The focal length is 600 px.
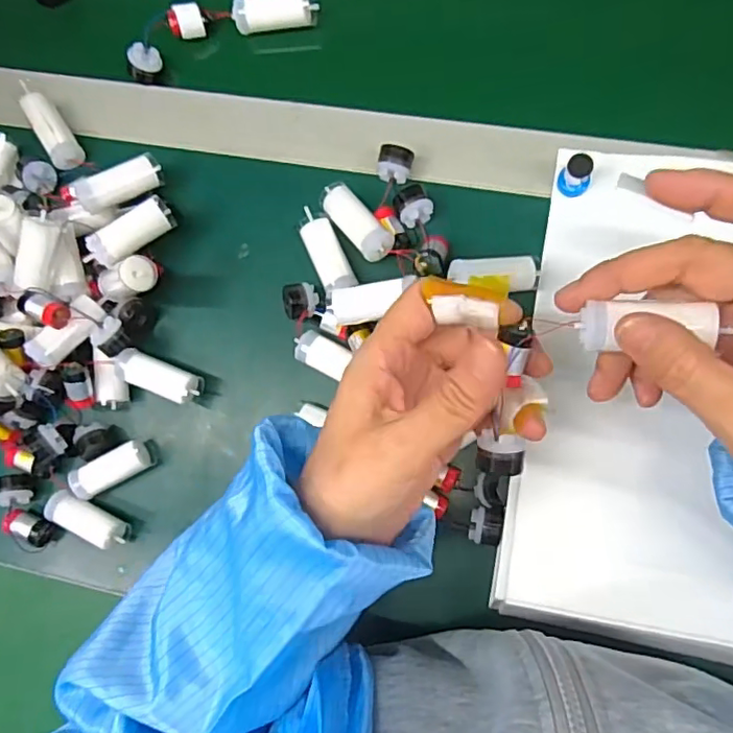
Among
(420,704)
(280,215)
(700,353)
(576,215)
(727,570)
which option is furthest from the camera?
(280,215)

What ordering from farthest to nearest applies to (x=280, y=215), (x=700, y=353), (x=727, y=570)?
(x=280, y=215), (x=727, y=570), (x=700, y=353)

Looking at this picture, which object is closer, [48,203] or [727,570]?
[727,570]

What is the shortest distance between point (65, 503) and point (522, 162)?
0.362 m

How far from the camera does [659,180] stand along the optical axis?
21.7 centimetres

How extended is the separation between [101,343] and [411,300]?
0.681ft

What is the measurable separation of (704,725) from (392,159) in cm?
32.3

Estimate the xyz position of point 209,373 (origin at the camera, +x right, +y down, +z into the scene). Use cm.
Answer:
(-10.4, 0.5, 39.7)

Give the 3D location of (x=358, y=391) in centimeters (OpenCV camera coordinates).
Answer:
(-0.3, 1.0, 24.6)

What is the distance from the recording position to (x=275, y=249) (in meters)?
0.398

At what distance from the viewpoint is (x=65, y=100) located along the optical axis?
0.416 m

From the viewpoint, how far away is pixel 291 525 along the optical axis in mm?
225

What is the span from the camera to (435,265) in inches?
13.67

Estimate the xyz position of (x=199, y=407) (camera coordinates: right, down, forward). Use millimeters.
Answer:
(-109, 27, 392)

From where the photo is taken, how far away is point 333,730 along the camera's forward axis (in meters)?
0.231

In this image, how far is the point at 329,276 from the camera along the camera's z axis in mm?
368

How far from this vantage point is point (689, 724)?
0.709ft

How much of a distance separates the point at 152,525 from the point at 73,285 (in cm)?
16.0

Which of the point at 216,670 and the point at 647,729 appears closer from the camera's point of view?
the point at 647,729

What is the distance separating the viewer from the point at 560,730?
0.692 ft

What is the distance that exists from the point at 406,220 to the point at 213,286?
0.136m

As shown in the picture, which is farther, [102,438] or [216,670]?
[102,438]

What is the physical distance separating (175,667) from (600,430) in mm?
255
